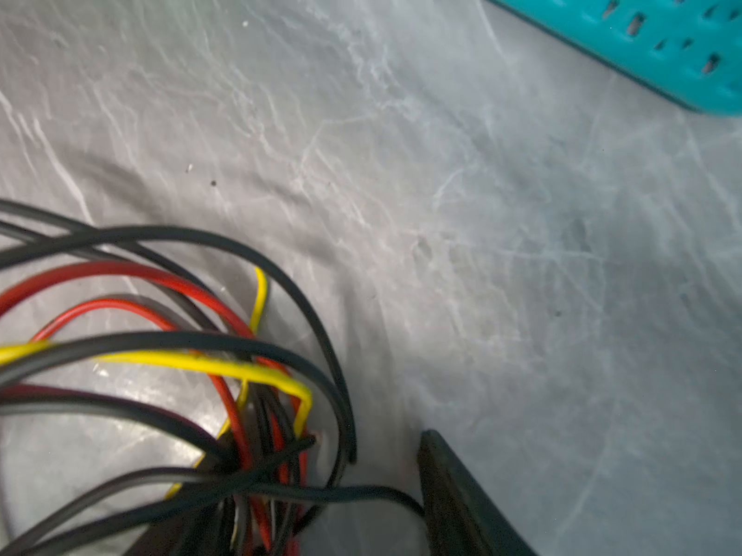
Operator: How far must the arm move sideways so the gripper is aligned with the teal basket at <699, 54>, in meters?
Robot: 0.099 m to the right
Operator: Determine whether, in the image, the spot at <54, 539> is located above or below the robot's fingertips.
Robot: below
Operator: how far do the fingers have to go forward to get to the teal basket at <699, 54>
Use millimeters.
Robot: 40 mm
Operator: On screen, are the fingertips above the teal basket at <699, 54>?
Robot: no
